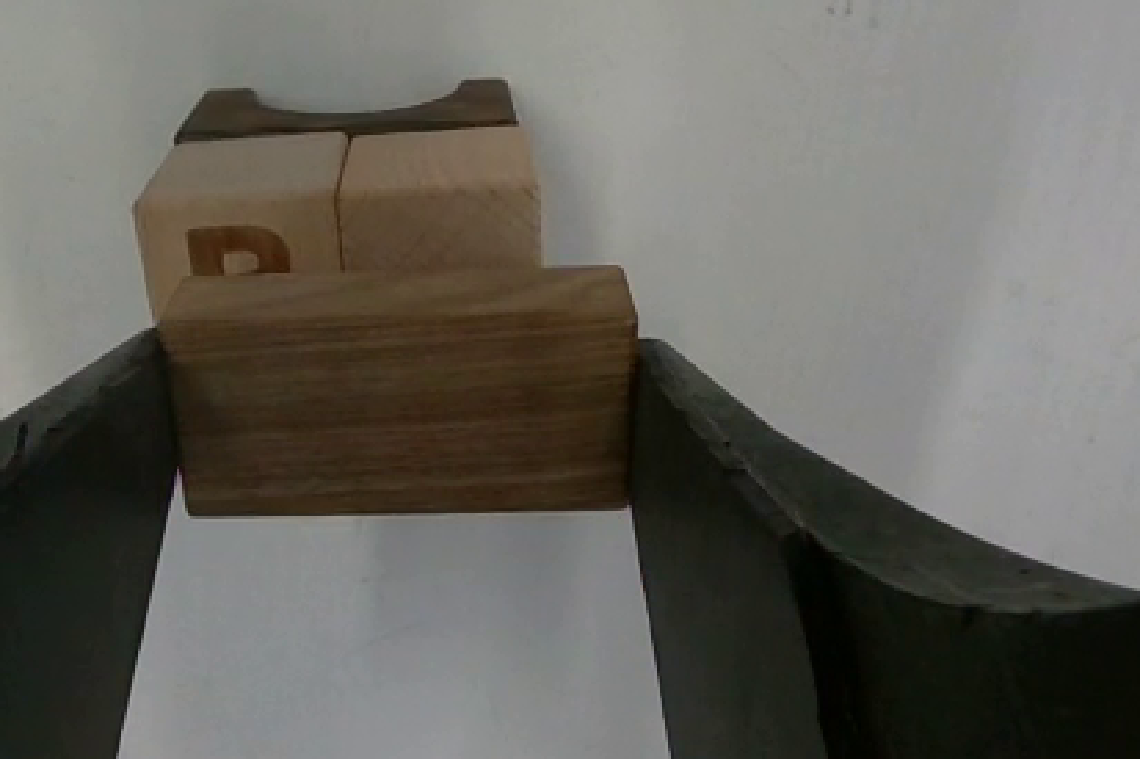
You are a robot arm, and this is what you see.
A vertical partition drawn in the image halfway between the brown rectangular block at pixel (465, 390) and the light tan cube at pixel (233, 205) splits the picture in two. Which part holds the brown rectangular block at pixel (465, 390): right or left?
Answer: right
If this image were mirrored left-to-right, would the brown rectangular block at pixel (465, 390) then be to the right or left of the light tan cube at pixel (233, 205)?
Answer: left
